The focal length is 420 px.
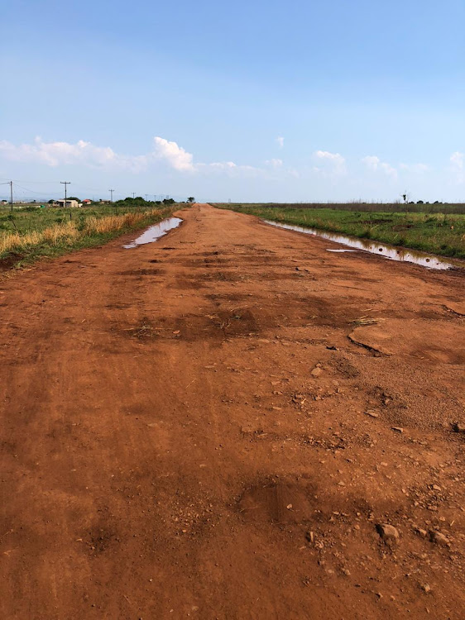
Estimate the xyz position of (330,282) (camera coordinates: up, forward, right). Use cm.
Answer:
(62, 937, 220)

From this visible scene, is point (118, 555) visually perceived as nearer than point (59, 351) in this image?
Yes

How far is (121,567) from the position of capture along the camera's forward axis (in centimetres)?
223

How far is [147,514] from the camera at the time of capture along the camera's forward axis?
8.45 feet

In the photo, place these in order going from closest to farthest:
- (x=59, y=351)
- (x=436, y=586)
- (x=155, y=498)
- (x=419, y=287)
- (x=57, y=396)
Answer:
(x=436, y=586) → (x=155, y=498) → (x=57, y=396) → (x=59, y=351) → (x=419, y=287)

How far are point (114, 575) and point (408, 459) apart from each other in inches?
85.0

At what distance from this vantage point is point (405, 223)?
97.0 feet

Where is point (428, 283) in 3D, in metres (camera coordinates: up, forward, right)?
(0.61, 9.77, 4.57)

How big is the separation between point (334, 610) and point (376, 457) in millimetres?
1283

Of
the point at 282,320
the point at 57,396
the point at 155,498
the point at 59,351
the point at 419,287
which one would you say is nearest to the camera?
the point at 155,498

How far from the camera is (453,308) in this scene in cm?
747

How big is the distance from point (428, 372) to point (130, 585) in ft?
12.4

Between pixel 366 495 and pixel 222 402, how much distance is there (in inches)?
60.5

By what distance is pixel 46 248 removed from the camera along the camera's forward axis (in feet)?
47.2

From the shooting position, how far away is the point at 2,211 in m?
51.7

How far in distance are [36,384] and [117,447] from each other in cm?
149

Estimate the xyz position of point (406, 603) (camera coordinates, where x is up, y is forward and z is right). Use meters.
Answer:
(-1.45, 2.07, 0.86)

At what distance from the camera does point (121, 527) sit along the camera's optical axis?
8.13 ft

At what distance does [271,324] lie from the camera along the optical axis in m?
6.18

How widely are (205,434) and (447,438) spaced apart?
6.43ft

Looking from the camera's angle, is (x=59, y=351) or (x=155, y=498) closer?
(x=155, y=498)

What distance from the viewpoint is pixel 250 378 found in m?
4.40
